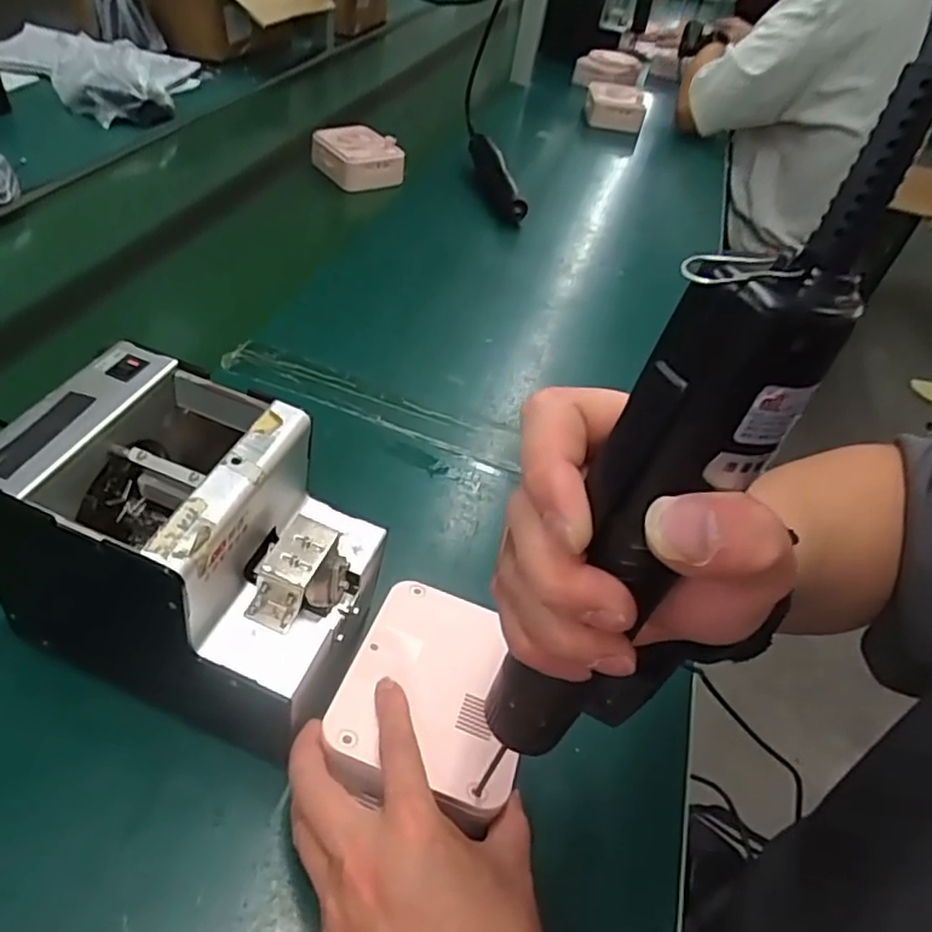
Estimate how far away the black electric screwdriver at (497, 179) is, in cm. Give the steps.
Edges: (472, 134), (519, 225)
Physical size across the view ≈ 14.8 cm
Size in the image = √((519 − 472)² + (225 − 134)²) = 102 px
Focal length ≈ 680 px
Depth = focal length × physical size ÷ size in the image = 680 × 14.8 ÷ 102 = 98.7 cm
